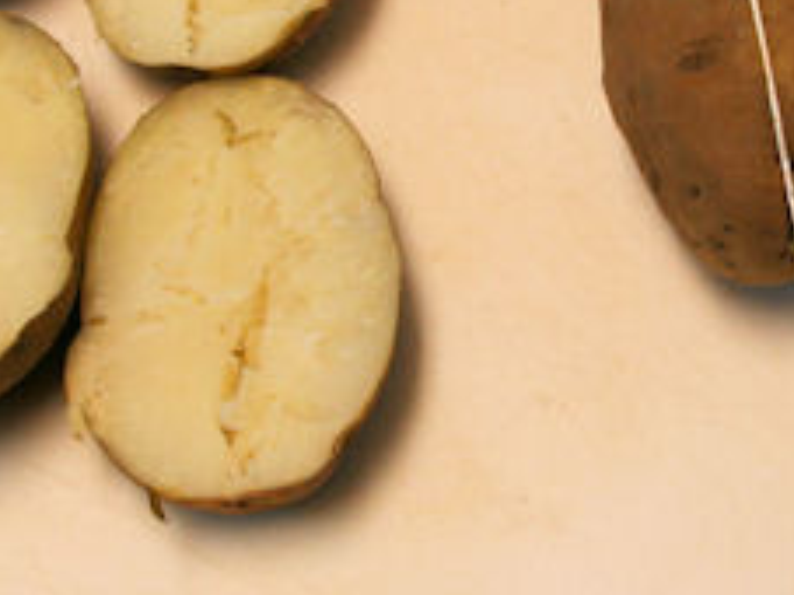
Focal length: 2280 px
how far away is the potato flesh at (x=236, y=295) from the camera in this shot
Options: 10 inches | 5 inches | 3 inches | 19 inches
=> 19 inches
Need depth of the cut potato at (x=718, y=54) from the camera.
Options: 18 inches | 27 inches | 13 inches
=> 18 inches
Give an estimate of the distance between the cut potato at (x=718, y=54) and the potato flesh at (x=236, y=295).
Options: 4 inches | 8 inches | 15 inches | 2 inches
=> 4 inches
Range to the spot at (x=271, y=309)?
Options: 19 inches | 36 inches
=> 19 inches
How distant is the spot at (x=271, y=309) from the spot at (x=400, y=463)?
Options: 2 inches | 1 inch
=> 2 inches
